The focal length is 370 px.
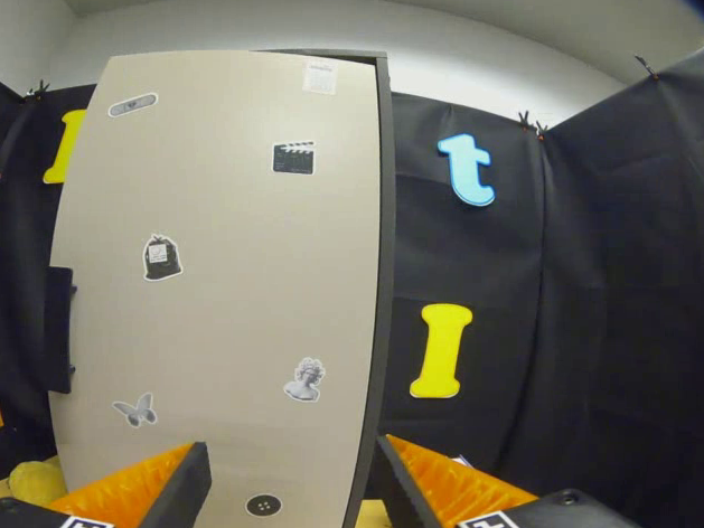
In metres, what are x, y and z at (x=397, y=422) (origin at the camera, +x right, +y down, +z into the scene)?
(0.140, 0.479, 0.882)

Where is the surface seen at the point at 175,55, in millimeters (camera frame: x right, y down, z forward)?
(-212, -318, 353)

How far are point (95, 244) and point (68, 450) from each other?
278mm

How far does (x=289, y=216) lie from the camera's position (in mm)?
358

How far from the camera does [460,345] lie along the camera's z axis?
94.7cm

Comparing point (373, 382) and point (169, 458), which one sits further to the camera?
point (373, 382)

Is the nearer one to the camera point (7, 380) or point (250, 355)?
point (250, 355)

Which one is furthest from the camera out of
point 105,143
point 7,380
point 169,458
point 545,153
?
point 545,153

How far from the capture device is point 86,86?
0.878 meters

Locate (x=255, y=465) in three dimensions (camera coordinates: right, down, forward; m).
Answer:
(-0.092, 0.241, 0.311)

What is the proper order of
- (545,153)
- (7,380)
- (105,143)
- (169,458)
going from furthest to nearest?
(545,153) → (7,380) → (105,143) → (169,458)

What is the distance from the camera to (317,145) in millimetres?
376

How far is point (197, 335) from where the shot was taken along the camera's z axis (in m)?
0.319

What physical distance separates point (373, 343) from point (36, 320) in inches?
38.47

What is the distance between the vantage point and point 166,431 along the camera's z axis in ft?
0.966

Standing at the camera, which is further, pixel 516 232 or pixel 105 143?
pixel 516 232

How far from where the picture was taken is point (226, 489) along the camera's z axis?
0.979 ft

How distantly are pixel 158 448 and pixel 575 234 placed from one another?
118.4 centimetres

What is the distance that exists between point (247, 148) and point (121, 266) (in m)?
0.197

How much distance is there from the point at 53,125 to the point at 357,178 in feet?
3.882

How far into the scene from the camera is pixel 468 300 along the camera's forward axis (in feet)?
3.196

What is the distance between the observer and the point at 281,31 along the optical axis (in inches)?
50.18

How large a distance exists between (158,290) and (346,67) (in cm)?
38.2
